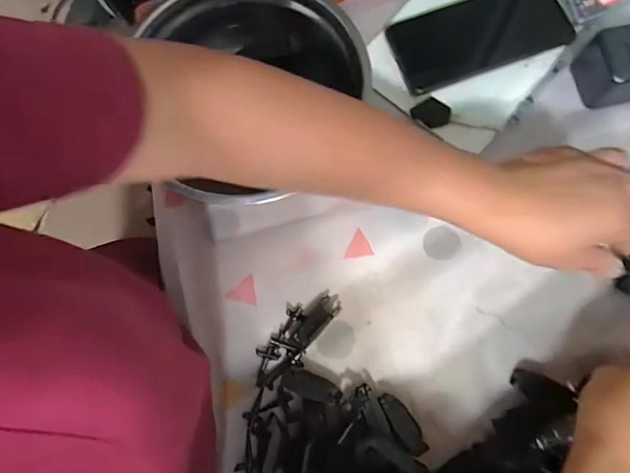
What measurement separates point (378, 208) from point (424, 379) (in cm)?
14.8

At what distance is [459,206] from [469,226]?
0.016m

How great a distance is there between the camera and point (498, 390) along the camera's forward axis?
0.347 meters

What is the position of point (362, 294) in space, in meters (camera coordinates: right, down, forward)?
(0.040, 0.049, 0.368)

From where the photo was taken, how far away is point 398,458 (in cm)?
32.9

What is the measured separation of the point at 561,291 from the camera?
0.358m

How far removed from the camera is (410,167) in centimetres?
24.6

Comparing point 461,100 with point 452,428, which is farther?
point 461,100

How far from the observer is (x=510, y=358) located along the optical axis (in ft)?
1.154

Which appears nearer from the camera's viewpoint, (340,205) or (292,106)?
(292,106)

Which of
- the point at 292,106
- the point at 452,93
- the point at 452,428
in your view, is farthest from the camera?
the point at 452,93

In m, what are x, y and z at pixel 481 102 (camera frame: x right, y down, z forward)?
(0.156, -0.125, 0.398)

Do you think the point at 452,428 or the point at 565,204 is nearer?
the point at 565,204

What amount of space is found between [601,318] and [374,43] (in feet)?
1.046

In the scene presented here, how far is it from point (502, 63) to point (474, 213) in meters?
0.221

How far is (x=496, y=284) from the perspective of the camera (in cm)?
36.4

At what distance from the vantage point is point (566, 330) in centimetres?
35.1

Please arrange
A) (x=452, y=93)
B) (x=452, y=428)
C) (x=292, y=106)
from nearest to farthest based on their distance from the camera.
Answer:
(x=292, y=106) → (x=452, y=428) → (x=452, y=93)

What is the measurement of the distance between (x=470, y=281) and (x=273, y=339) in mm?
173

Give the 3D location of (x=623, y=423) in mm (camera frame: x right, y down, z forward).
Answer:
(181, 110, 247)

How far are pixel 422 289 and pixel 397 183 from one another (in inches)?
5.79

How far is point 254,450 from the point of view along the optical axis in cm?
34.6

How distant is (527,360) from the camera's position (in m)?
0.349
